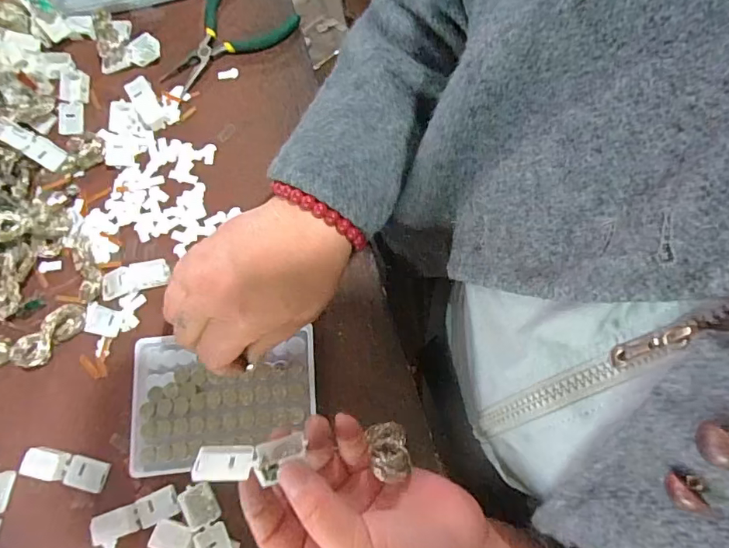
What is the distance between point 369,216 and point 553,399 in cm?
14.2

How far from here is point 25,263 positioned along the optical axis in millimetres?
403

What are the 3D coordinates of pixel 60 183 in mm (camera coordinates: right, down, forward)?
(-248, -75, 419)

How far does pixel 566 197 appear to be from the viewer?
19.4 cm

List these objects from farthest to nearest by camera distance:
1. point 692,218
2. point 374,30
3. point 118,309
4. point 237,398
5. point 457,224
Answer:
point 118,309 > point 237,398 > point 374,30 > point 457,224 > point 692,218

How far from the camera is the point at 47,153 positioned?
421 millimetres

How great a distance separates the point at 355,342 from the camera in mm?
363

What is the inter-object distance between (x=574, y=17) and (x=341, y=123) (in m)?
0.14

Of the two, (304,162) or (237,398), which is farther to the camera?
(237,398)

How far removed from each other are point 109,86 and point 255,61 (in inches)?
5.38

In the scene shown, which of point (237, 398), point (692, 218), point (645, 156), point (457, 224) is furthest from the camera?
point (237, 398)

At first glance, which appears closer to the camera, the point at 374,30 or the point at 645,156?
the point at 645,156

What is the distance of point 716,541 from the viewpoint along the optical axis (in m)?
0.16

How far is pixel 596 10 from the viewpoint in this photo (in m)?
0.16

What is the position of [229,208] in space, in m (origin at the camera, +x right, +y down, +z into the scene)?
(-0.107, -0.052, 0.399)

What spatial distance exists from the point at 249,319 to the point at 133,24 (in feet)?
1.15

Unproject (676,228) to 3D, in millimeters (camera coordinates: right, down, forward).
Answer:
(98, -14, 146)

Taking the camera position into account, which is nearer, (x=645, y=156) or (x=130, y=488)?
(x=645, y=156)

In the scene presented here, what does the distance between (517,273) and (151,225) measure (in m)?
0.31

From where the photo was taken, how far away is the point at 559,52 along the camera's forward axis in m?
0.18

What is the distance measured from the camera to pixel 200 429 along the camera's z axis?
349mm

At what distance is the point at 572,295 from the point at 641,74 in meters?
0.08

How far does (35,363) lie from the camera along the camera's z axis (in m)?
0.38
